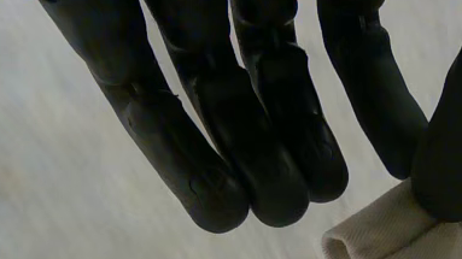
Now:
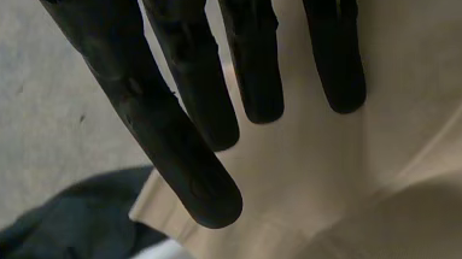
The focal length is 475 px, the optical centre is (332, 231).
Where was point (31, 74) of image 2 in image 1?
out of view
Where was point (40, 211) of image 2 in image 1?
out of view
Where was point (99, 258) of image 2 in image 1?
out of view
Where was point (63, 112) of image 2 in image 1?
out of view
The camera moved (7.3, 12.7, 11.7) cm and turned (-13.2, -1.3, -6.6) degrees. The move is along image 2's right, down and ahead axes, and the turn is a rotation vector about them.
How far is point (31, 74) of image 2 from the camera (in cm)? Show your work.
In image 1: out of view, so can't triangulate
Depth ~ 52.4 cm
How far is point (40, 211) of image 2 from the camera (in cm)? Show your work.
In image 1: out of view, so can't triangulate
Depth ~ 32.8 cm
